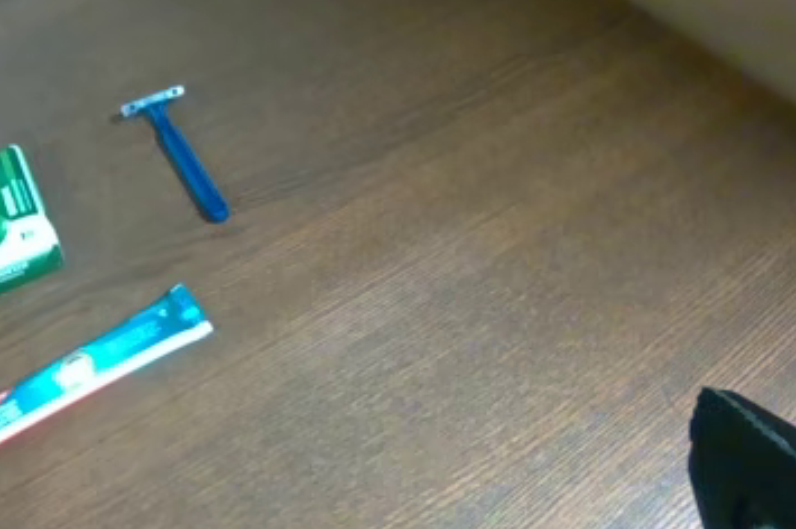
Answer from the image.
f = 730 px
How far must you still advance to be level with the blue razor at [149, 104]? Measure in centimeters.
roughly 40.0 cm

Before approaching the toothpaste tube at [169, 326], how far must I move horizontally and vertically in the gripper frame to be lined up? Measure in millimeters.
left 73 mm and down 164 mm

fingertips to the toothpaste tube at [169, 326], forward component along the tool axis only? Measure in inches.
roughly 9.5 in

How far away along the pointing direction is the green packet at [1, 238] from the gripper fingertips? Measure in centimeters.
roughly 27.7 cm

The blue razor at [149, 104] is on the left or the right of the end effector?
left

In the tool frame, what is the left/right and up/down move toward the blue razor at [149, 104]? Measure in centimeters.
left 11.0 cm and down 9.6 cm

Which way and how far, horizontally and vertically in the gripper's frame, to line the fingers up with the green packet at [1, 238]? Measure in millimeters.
left 170 mm and down 131 mm

